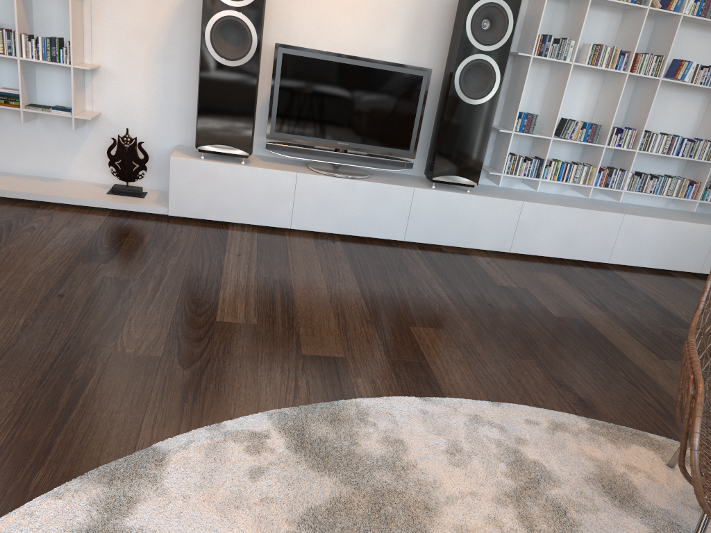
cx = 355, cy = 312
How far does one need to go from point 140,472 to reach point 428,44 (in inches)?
112

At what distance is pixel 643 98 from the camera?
354cm

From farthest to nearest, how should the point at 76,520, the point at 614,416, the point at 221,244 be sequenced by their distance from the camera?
the point at 221,244, the point at 614,416, the point at 76,520

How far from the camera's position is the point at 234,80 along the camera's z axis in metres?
3.01

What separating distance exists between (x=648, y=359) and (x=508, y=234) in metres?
1.24

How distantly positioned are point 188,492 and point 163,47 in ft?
8.59

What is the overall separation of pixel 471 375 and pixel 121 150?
87.4 inches

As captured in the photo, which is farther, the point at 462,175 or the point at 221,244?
the point at 462,175

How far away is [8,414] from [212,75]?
2020 mm

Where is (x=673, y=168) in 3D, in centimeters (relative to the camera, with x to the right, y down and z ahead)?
(202, -92, 390)

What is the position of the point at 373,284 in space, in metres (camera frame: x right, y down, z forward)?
(0.08, -0.13, 2.82)

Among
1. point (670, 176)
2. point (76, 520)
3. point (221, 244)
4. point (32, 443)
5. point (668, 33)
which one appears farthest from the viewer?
point (670, 176)

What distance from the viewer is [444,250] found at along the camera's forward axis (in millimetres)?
3497

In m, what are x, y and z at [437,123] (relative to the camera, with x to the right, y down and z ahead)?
(0.44, -1.02, 3.31)

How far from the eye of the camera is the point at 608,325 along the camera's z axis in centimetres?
281

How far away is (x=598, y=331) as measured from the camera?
8.91 feet

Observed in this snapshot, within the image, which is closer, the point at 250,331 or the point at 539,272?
the point at 250,331

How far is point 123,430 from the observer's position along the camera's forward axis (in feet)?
5.14

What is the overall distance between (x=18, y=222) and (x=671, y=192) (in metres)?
3.61

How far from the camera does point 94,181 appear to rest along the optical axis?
3.42 metres

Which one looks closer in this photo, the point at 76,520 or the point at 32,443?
the point at 76,520

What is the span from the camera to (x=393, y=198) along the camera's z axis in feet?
11.0

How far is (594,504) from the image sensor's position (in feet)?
5.19
